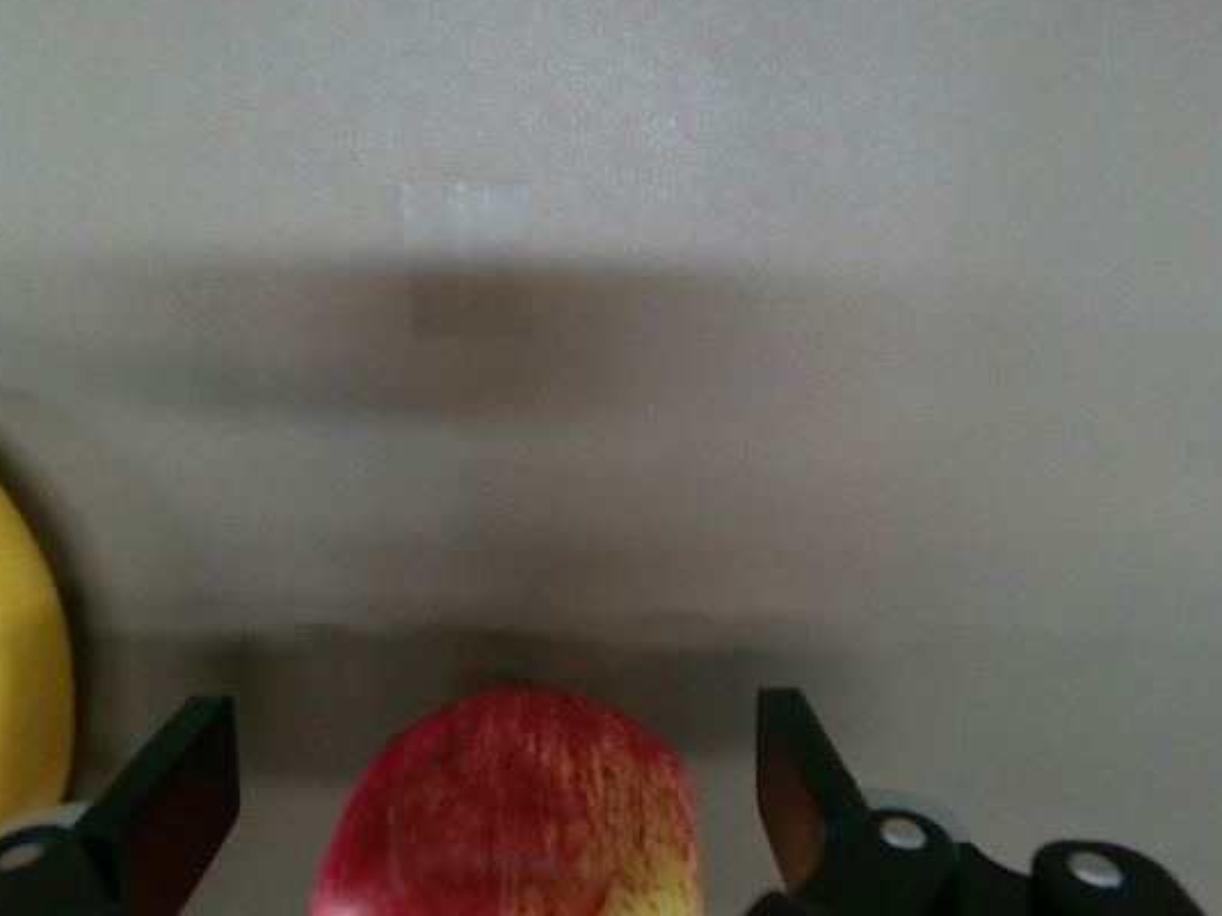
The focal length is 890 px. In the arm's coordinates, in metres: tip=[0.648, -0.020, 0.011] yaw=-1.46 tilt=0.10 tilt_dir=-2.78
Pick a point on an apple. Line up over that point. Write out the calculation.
Apple: at (521, 800)
Where the gripper would land: (502, 712)
Offset right in the picture ≈ 0.003 m
Offset up in the picture ≈ -0.006 m
Picture right, in the arm's axes = (cos(yaw), sin(yaw)) = (cos(-1.46), sin(-1.46)) = (0.111, -0.994)
Picture up, in the arm's axes = (-sin(yaw), cos(yaw)) = (0.994, 0.111)
Move = offset right × picture right + offset up × picture up = 0.003 × (0.111, -0.994) + (-0.006) × (0.994, 0.111) = (-0.006, -0.004) m
Goal = tip + move = (0.648, -0.020) + (-0.006, -0.004) = (0.642, -0.024) m
Distance to move = √((-0.006)² + (-0.004)²) = 0.007 m
Lined up before the move (within 0.02 m)? 0.007 < 0.02, so yes
